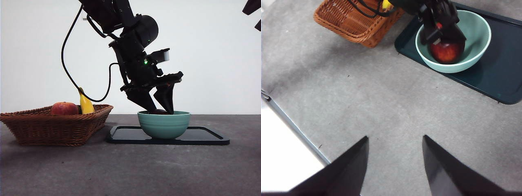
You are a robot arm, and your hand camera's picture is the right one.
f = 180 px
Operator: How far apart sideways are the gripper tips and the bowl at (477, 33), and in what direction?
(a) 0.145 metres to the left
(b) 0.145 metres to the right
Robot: b
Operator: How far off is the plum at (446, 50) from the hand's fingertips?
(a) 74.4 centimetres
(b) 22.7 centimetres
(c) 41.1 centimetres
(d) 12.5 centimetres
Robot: b
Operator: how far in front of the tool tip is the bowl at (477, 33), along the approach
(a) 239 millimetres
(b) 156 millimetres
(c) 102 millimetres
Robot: a
